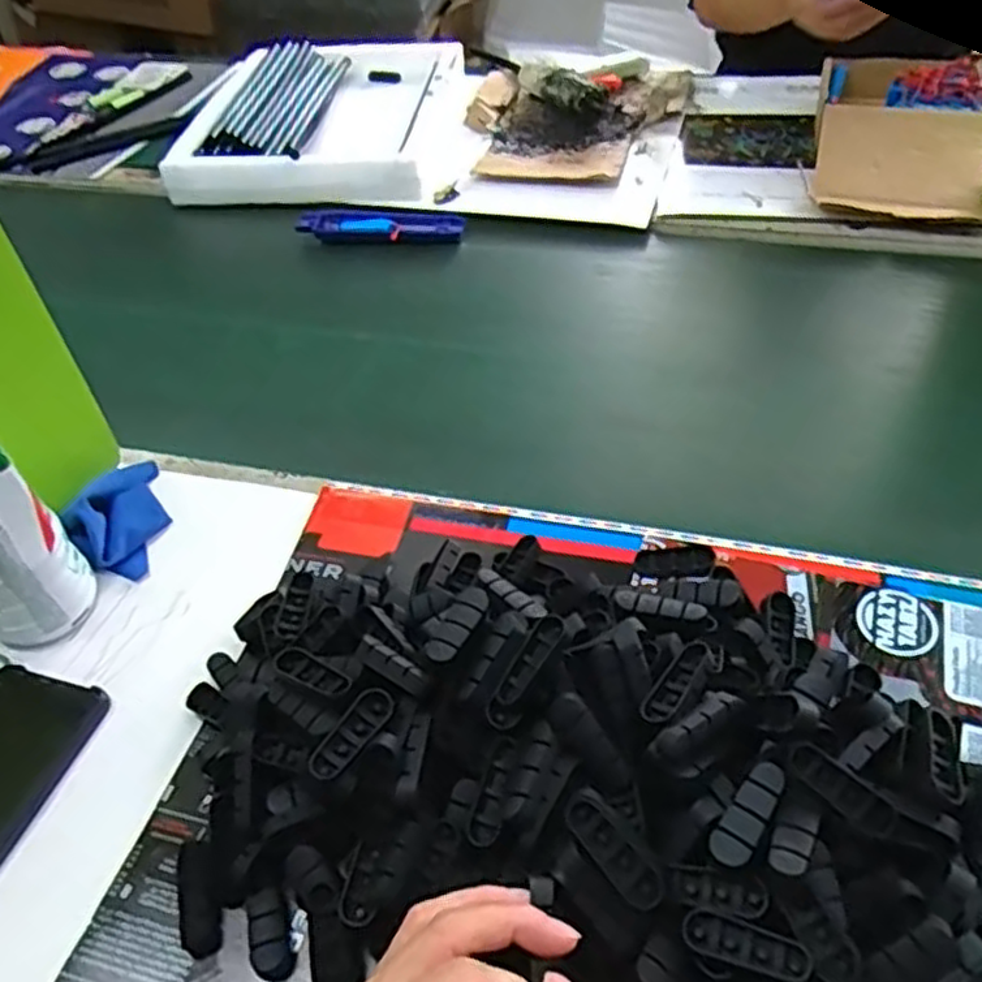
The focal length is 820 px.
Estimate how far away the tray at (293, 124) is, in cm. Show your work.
Edge pixels: (176, 139), (453, 139)
Real size ~ 34.1 cm
Apparent size = 453 - 176 = 277 px
Depth = focal length * real size / apparent size = 820 * 34.1 / 277 = 100.9 cm
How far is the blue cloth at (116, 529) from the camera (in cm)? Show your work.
Edge pixels: (132, 464), (133, 582)
Real size ~ 8.0 cm
Apparent size = sqrt((133 - 132)**2 + (582 - 464)**2) = 118 px
Depth = focal length * real size / apparent size = 820 * 8.0 / 118 = 55.6 cm
